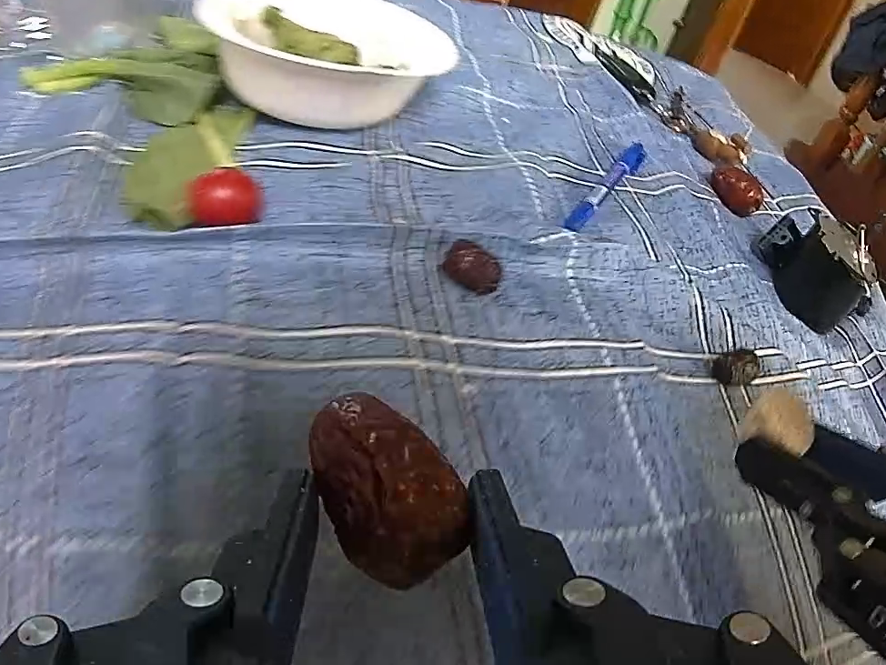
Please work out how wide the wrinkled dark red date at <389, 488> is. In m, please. About 0.028m, judging by the image.
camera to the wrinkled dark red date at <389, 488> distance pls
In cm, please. Depth: 10.9cm.
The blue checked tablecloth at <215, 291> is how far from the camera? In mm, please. Estimated at 220mm.
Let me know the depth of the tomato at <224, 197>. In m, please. Its depth is about 0.226m.
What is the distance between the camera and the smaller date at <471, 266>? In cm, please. Depth: 23.9cm.
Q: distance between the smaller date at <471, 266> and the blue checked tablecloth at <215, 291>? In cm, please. Around 10.9cm, point to point.
